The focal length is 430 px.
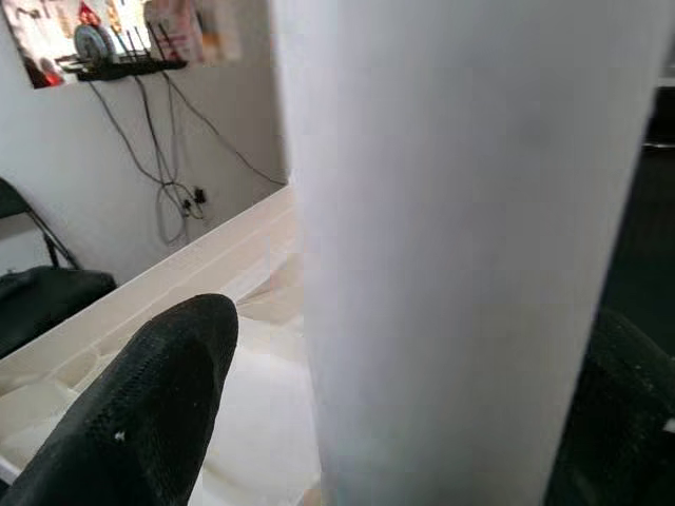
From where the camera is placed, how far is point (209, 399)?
80mm

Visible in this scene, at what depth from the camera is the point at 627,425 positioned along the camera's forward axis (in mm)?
64

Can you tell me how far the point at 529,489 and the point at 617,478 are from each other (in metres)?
0.017

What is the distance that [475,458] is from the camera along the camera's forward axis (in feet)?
0.218

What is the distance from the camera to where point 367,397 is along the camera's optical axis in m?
0.066

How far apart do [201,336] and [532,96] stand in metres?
0.065

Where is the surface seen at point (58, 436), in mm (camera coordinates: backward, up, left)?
(-60, -26, 39)

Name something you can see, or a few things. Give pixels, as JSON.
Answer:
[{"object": "leg", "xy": [465, 242]}]

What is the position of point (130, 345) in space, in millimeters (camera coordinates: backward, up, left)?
(-74, -17, 36)

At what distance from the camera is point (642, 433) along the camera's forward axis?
6.2 centimetres

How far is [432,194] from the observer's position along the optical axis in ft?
0.187

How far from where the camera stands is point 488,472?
0.069 meters

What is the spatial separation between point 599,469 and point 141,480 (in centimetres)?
7.0

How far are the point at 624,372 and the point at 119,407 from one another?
0.075 metres

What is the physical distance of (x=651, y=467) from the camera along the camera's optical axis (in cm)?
6.4
